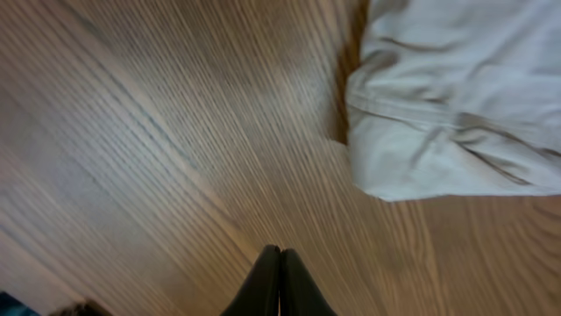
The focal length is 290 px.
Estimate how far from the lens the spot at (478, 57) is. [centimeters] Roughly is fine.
16
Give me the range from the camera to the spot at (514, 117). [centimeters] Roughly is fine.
18
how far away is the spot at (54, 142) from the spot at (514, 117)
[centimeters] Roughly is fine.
33
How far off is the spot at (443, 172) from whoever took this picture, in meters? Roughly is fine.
0.18
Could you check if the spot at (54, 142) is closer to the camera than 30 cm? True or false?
true
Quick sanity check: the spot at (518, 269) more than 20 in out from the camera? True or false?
false
